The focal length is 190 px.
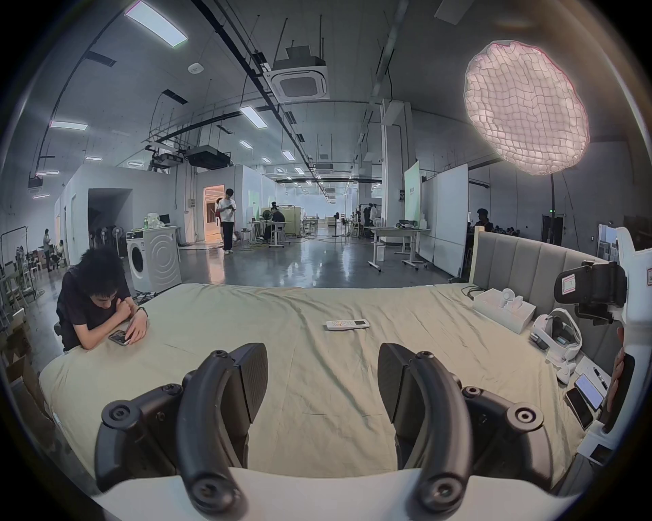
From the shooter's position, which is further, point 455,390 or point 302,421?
point 302,421

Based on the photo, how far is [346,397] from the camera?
365 millimetres

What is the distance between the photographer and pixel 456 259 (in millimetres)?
2600

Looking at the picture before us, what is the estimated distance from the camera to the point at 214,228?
21.793 ft

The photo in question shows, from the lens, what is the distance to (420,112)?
4928mm

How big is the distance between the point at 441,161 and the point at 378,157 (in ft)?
7.787

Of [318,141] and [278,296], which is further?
[318,141]

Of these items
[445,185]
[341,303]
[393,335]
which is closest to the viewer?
[393,335]

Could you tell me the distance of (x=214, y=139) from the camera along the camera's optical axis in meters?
5.393

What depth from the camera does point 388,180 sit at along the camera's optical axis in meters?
5.502

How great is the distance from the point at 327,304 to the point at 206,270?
325.4 cm

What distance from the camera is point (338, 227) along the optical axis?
6.743m

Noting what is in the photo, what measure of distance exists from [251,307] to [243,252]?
4.587 m

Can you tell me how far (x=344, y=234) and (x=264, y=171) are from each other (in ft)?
13.804

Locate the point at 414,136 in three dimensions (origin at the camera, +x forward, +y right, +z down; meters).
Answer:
(5.256, 3.005, -4.260)

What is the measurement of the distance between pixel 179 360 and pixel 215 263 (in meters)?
3.928

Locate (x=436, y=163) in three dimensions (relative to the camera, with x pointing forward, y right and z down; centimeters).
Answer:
(544.1, 383.5, -340.2)

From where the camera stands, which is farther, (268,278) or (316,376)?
(268,278)

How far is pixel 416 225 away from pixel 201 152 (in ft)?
22.079

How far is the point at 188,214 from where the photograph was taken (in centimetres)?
600.7

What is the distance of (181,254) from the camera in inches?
179.46

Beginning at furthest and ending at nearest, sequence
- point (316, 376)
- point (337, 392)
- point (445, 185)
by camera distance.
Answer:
point (445, 185) → point (316, 376) → point (337, 392)

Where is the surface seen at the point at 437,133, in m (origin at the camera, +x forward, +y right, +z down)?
(5.150, 3.996, -4.571)
